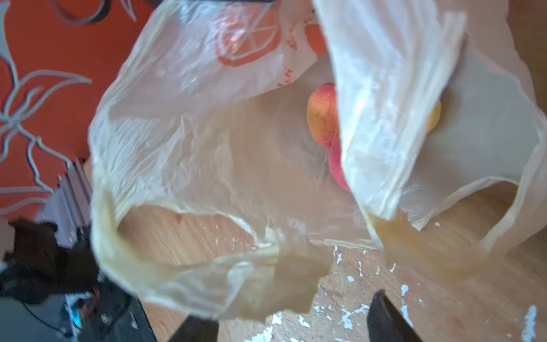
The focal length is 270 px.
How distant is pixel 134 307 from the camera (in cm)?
42.0

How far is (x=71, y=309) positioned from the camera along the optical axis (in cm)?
47.5

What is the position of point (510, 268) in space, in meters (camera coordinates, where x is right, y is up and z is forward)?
(0.199, -0.076, 0.211)

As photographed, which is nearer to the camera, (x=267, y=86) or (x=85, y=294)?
(x=267, y=86)

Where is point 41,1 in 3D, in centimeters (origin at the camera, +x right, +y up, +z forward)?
(-43.0, 29.5, 51.6)

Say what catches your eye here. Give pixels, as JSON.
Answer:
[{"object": "bag", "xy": [210, 111]}]

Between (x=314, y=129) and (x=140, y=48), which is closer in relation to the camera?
(x=140, y=48)

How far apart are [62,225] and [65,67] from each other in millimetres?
310

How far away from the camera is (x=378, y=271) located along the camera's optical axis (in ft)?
0.86

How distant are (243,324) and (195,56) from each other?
0.904 ft

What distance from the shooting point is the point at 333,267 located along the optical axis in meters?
0.29

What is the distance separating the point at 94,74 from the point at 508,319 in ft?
2.58

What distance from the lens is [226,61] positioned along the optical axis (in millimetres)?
192

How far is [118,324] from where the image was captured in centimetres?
42.5

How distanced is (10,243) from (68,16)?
0.42 meters

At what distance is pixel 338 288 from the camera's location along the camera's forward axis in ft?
0.91

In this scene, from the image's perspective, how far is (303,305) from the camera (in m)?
0.10

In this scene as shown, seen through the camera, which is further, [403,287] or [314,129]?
[314,129]
